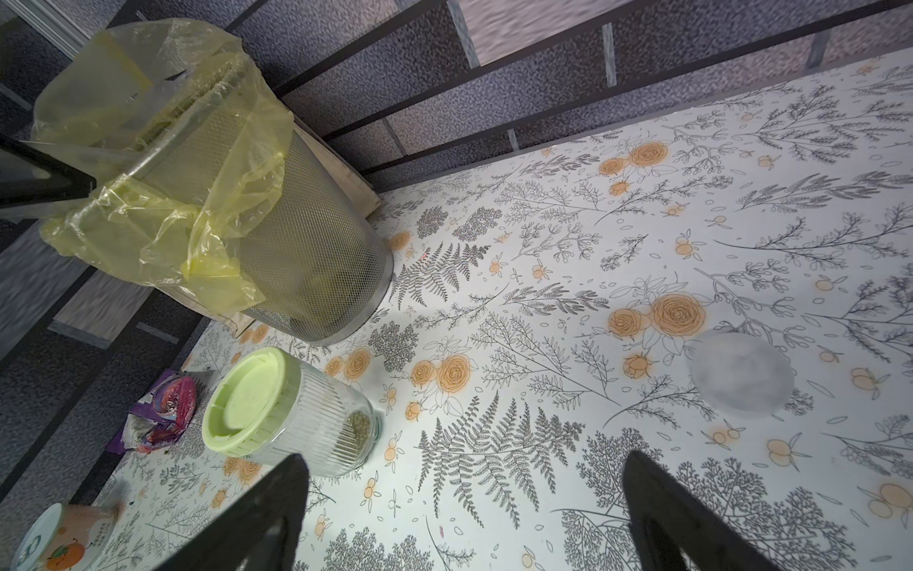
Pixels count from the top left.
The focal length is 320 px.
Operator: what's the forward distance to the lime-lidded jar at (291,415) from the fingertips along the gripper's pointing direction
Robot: ~0.117 metres
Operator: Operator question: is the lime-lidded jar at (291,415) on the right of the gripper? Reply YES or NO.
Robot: NO
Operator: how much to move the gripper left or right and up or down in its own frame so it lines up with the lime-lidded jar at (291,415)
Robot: 0.134 metres left and 0.105 metres down
